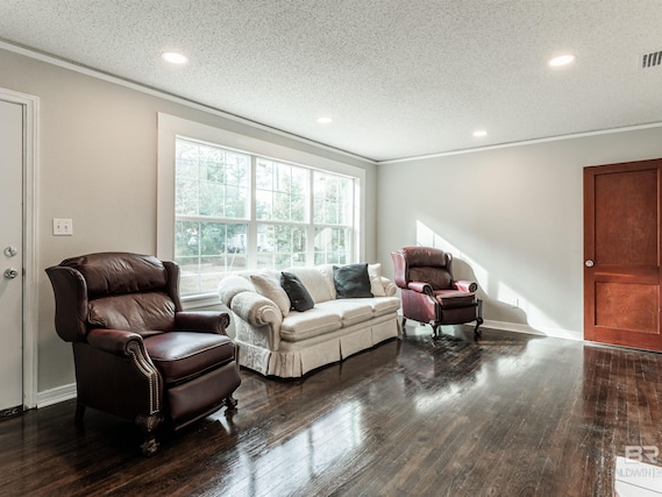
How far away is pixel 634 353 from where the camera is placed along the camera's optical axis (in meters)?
4.12

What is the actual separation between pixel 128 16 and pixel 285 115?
1.93 meters

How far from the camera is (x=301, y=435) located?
7.70 ft

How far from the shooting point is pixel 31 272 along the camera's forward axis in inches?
106

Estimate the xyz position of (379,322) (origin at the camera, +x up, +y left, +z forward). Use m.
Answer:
(-0.82, -0.54, 4.39)

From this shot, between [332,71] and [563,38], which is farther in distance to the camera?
[332,71]

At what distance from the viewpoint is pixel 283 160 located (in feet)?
15.2

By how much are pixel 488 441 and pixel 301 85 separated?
9.51 feet

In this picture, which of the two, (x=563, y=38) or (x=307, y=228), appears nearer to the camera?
(x=563, y=38)

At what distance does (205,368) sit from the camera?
2413 millimetres

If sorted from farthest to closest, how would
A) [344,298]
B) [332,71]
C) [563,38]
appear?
[344,298] > [332,71] > [563,38]

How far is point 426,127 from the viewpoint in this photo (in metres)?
4.44

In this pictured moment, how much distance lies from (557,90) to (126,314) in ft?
12.4

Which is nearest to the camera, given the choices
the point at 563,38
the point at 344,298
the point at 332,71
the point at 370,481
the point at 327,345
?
the point at 370,481

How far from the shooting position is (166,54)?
9.02 feet

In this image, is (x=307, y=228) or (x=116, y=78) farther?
(x=307, y=228)

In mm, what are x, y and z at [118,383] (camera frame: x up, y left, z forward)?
(-765, 1207, 2248)

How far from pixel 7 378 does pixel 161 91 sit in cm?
245

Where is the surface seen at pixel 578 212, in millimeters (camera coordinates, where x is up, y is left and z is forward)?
(421, -2895, 4641)

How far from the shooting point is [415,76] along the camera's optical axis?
307cm

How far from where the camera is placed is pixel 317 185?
17.5ft

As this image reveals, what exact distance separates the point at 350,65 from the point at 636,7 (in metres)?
1.69

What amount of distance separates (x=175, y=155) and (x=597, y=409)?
3.84 meters
